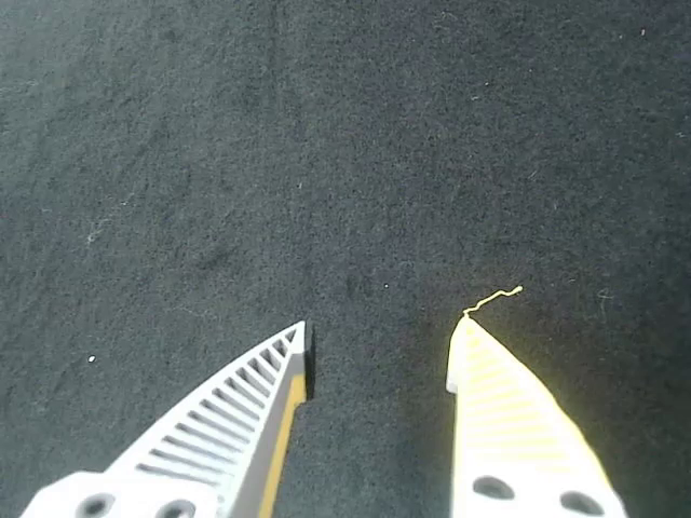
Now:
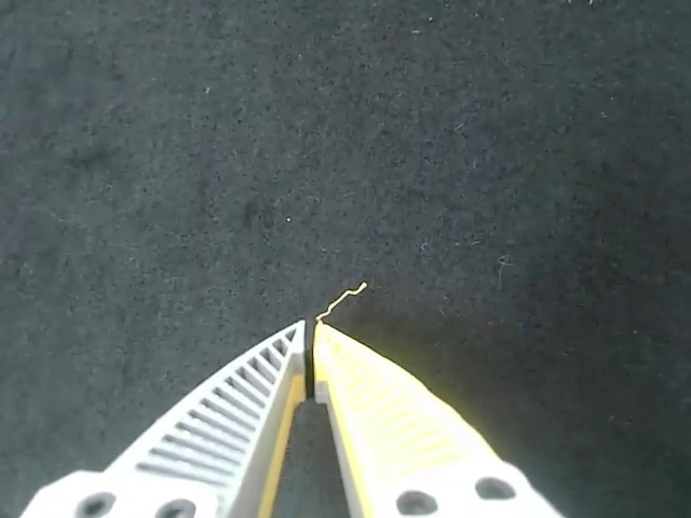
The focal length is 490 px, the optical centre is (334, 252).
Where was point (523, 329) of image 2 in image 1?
[639, 361]
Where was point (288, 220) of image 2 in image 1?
[386, 286]
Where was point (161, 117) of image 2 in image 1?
[266, 215]
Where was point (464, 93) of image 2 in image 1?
[532, 142]
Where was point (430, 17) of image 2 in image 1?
[486, 83]
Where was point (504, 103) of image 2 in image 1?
[574, 144]
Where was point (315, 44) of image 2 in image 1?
[386, 128]
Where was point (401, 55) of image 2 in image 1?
[465, 121]
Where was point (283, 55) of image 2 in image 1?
[359, 143]
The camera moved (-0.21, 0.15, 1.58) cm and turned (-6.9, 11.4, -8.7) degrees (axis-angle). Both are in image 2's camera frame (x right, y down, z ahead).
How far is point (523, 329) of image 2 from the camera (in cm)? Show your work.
Same point in image 1: (639, 361)
Lens distortion: small
Corrected for the turn = (639, 361) rotated by (6.9, -11.4, 8.7) degrees = (500, 326)
Disparity in x = 500 − 523 = -23 px
Pixels from centre = 500 − 334 = 166 px
Depth = (focal length × move right − pixels from centre × move ahead) ÷ disparity = (490 × (-0.21) − 166 × 1.58) ÷ (-23) = (-102.9 − 262.28) ÷ (-23) = -365.18 ÷ (-23) = 15.9 cm
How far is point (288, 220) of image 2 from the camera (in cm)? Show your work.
Same point in image 1: (386, 286)
Lens distortion: small
Corrected for the turn = (386, 286) rotated by (6.9, -11.4, 8.7) degrees = (287, 227)
Disparity in y = 227 − 220 = 7 px, too small to triangulate
Depth by eye ≈ 15.7 cm
